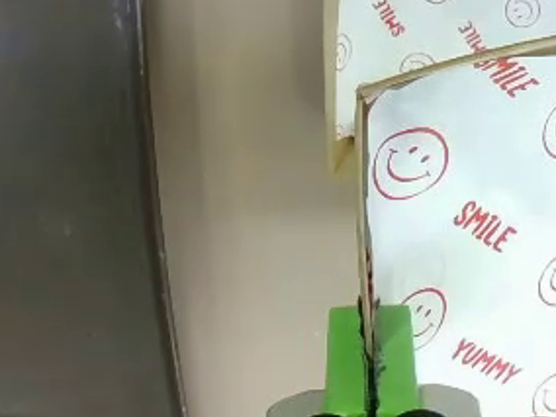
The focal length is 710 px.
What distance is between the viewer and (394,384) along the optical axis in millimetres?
122

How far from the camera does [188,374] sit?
0.434 metres

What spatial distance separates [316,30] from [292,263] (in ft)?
0.425

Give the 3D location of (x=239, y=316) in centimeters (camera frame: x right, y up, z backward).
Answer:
(-2.3, -6.3, -41.2)

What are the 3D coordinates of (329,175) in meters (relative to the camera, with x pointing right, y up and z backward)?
(0.027, 0.017, -0.372)

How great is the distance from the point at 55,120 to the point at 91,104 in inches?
0.95

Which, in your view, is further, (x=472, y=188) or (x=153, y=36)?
(x=153, y=36)

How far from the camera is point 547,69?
153 mm

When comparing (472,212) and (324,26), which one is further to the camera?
(324,26)

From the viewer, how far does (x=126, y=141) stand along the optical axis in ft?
1.231

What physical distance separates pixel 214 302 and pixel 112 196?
0.277 feet

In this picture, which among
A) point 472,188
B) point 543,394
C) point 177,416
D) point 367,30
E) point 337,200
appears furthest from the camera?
point 177,416

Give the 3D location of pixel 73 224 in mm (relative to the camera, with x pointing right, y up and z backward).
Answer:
(-118, -11, -399)

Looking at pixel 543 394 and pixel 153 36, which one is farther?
pixel 153 36

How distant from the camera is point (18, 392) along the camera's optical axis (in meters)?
0.458

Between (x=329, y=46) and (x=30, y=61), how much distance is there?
0.163 m

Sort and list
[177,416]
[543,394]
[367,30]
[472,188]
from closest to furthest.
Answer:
1. [472,188]
2. [543,394]
3. [367,30]
4. [177,416]

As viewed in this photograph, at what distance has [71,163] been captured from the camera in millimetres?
385

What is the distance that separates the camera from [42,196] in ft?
1.298

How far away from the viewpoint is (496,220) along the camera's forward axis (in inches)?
6.49

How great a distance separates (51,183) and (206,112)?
0.334 feet

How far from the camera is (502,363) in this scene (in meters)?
0.183

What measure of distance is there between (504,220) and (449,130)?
0.030 metres
